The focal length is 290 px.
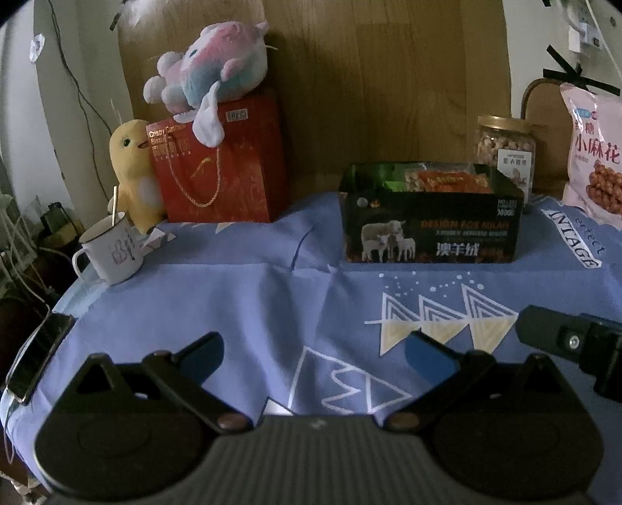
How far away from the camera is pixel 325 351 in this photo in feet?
0.752

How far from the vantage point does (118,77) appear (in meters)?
0.419

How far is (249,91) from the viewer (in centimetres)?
37.0

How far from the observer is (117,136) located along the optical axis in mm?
388

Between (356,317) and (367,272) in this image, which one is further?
(367,272)

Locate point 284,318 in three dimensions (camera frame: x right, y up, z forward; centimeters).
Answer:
(-3.1, -4.7, 26.3)

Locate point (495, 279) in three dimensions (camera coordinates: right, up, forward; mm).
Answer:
(184, -13, 261)

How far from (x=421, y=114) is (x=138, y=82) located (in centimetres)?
56.7

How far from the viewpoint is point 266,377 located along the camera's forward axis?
214 millimetres

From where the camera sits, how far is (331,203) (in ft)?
1.462

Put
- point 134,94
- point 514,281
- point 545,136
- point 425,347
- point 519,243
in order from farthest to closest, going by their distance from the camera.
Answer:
point 134,94
point 545,136
point 519,243
point 514,281
point 425,347

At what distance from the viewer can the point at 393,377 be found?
0.200 metres

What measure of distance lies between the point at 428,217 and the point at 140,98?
605 mm

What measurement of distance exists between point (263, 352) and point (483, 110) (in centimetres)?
49.6

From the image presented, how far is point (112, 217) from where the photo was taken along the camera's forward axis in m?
0.372

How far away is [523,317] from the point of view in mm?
108

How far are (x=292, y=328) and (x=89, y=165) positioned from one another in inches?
26.00

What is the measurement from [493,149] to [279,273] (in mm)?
351

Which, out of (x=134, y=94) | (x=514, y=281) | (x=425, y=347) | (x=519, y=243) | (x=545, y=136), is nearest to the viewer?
(x=425, y=347)

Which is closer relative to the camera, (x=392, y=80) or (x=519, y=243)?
(x=519, y=243)

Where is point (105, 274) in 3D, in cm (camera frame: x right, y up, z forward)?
(-31.4, -1.2, 34.4)

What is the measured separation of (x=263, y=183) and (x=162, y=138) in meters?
0.193

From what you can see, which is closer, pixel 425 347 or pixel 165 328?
pixel 425 347
